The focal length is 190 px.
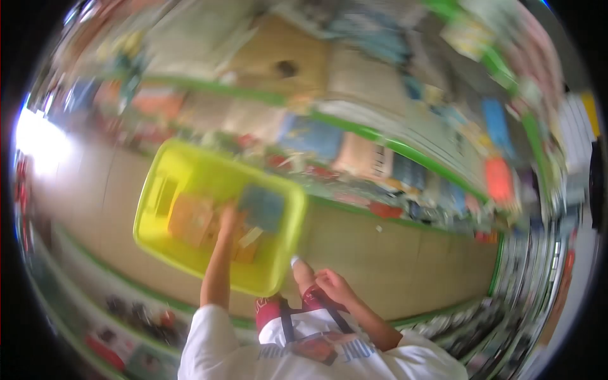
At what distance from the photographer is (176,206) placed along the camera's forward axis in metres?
0.699

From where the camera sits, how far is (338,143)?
23.54 inches

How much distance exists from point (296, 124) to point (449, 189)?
786 millimetres

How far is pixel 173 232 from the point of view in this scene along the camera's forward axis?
2.134 feet

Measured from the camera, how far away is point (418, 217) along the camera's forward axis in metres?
1.119

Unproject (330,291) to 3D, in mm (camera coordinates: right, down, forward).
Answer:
(56, 286, 467)

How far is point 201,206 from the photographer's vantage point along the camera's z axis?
0.743m

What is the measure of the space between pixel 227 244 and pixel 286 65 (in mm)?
439

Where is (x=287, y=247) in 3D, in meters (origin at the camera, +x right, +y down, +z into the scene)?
(-0.071, 0.198, 0.593)

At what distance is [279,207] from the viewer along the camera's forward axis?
29.71 inches

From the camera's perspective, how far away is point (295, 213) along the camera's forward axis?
2.078ft

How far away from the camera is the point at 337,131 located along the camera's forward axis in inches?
22.66

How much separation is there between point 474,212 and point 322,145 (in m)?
1.170

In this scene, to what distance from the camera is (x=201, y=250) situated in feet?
2.265

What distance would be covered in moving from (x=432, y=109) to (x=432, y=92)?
0.077m

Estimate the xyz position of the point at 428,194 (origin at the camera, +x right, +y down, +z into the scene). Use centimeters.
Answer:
(52.1, 4.0, 73.4)

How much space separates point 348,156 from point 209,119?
0.493m
